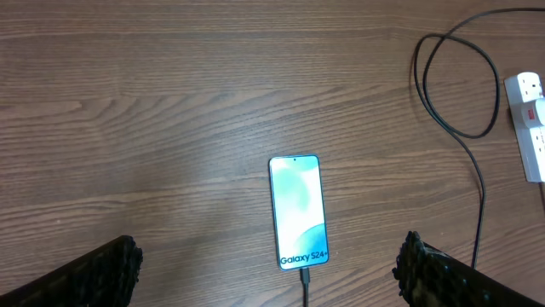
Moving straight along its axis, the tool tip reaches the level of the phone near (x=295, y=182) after 27.0 cm.
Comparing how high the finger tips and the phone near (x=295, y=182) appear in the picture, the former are lower.
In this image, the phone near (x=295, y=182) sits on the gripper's right.
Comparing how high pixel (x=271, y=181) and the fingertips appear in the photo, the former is higher.
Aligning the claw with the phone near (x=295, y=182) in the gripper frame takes 3.3 cm right and 13.9 cm down.
